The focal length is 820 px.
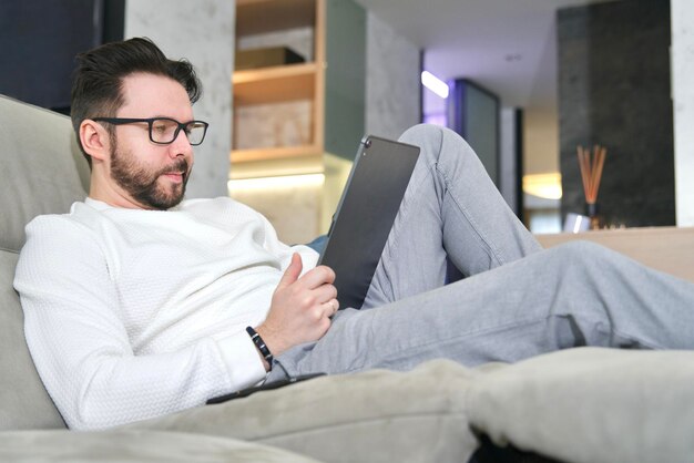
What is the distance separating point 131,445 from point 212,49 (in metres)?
2.82

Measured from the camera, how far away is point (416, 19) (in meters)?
5.90

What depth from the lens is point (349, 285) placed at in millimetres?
1479

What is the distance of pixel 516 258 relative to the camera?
150cm

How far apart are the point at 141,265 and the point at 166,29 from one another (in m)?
1.88

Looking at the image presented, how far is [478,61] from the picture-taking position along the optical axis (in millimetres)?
7027

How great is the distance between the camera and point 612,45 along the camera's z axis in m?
5.52

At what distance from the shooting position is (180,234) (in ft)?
5.05

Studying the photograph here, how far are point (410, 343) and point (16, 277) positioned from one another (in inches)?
25.3

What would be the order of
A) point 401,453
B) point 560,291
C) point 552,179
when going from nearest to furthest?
point 401,453 < point 560,291 < point 552,179

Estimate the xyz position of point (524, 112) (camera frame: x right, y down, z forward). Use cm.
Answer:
(197, -132, 911)

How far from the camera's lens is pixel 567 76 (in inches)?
226

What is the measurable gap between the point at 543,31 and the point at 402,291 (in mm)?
5066

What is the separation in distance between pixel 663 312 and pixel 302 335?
0.52m

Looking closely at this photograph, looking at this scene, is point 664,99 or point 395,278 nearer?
point 395,278

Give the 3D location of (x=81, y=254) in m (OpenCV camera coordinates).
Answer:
(-0.42, 0.04, 1.31)

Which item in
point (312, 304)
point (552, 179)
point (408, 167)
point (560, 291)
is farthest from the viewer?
point (552, 179)

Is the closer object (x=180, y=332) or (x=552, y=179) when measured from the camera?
(x=180, y=332)

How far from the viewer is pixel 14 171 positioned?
1.50 meters

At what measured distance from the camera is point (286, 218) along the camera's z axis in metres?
4.95

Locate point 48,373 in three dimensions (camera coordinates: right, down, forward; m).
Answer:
(-0.44, 0.21, 1.21)

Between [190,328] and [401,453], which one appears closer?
[401,453]

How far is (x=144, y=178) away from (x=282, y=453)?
957 mm
